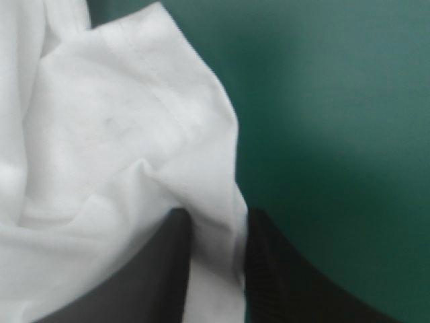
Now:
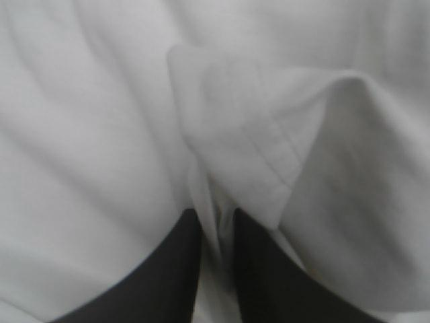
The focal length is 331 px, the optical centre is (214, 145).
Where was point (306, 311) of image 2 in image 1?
on the gripper
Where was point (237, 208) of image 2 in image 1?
moved
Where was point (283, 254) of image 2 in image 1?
on the gripper
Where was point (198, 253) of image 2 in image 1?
on the gripper
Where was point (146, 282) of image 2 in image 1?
on the gripper
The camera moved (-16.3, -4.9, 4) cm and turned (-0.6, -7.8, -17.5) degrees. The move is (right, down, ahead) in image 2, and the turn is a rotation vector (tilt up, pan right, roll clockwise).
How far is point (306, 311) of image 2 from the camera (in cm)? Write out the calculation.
Same point in image 1: it moves with the camera, so can't triangulate
Depth ≈ 6.3 cm
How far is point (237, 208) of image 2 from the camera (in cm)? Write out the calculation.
Same point in image 1: it moved, so can't triangulate
Depth ≈ 11.9 cm
